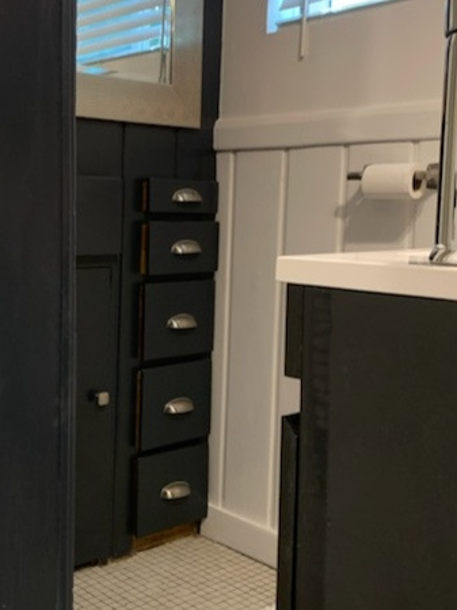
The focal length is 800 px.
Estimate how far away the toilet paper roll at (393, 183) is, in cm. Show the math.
Edges: (360, 181), (425, 181)
Physical size ~ 12.8 cm
Size in pixels = 425 - 360 = 65 px
Distance = focal length * physical size / size in pixels = 800 * 12.8 / 65 = 157.5 cm
